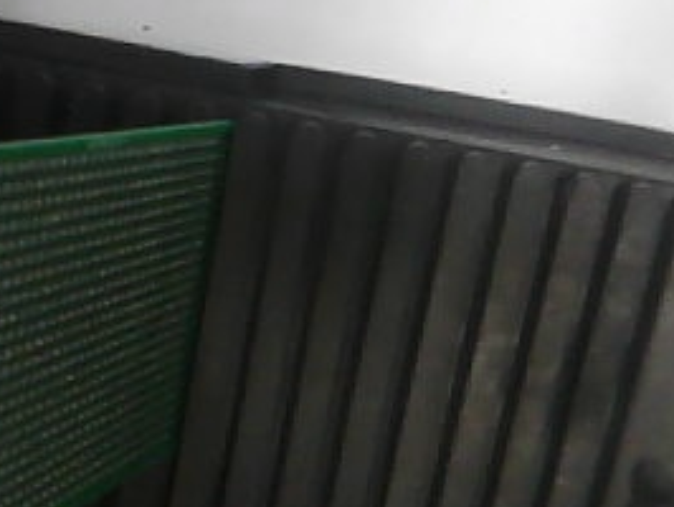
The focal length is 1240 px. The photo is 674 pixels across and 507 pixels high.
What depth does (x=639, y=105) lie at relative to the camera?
0.806 ft

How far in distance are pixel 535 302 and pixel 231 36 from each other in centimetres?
7.8

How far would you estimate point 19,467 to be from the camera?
0.553 ft

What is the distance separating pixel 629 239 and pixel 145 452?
88 millimetres

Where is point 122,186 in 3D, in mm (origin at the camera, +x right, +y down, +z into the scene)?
(-31, -10, 179)

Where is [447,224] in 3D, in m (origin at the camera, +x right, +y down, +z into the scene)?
(0.018, -0.005, 0.211)

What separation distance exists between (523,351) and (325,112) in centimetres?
5.3

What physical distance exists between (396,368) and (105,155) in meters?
0.072

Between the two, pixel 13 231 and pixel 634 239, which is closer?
pixel 13 231

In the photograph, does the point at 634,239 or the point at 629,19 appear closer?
the point at 634,239

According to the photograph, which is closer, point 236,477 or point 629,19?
point 236,477

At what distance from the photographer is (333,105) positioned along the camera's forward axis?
22.7cm

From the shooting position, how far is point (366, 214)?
0.694ft

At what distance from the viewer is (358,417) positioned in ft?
0.715

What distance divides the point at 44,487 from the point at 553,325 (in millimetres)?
90

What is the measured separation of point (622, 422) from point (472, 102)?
67 millimetres

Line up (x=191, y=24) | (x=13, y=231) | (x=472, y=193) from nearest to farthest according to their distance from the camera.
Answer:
1. (x=13, y=231)
2. (x=472, y=193)
3. (x=191, y=24)

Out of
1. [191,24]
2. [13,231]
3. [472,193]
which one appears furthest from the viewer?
[191,24]

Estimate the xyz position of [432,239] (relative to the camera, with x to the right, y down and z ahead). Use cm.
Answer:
(1.6, -0.2, 21.4)

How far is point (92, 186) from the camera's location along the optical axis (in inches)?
6.69

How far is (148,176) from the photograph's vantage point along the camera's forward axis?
0.186 m

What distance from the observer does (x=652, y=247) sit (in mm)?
213

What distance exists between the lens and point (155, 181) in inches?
7.41
